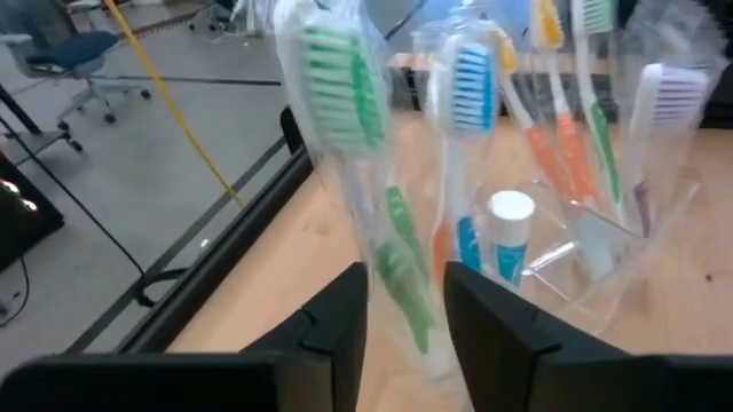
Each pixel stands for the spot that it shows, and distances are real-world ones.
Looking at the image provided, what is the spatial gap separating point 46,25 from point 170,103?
2.669 meters

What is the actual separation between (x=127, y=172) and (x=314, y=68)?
8.495ft

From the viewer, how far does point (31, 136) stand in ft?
8.392

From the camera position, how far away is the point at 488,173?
0.348m

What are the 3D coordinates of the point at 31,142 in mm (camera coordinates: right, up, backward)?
(-2309, 459, -2505)

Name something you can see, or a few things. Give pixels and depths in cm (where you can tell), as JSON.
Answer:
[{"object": "green toothbrush", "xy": [384, 247]}, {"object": "blue toothpaste tube", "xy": [507, 234], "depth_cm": 18.1}]

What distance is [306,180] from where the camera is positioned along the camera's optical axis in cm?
38.9

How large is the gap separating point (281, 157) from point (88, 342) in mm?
1177

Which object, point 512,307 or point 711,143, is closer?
point 512,307

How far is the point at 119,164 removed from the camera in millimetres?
2321

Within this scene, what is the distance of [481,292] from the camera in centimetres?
8.3

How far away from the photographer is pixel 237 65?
10.759 feet

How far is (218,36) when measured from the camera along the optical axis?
410.0cm

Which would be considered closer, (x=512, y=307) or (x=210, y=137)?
(x=512, y=307)

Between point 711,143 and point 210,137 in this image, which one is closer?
point 711,143

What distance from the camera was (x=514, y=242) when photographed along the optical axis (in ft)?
0.600

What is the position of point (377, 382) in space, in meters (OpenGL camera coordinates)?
(0.005, -0.105, -0.223)

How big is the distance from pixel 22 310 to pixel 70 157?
1385mm
